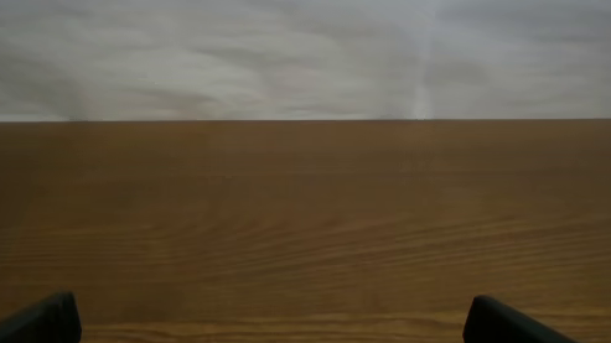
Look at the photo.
[INFO] lens-to-surface at 66,126 distance: 0.58 m
[INFO] distant one of the surface at 158,258, the surface at 381,145: The surface at 381,145
[INFO] the surface at 599,81 depth value: 0.68 m
[INFO] 3D dist the surface at 381,145 to the surface at 158,258: 0.35 m
[INFO] measured distance the surface at 599,81 to the surface at 66,126: 0.84 m
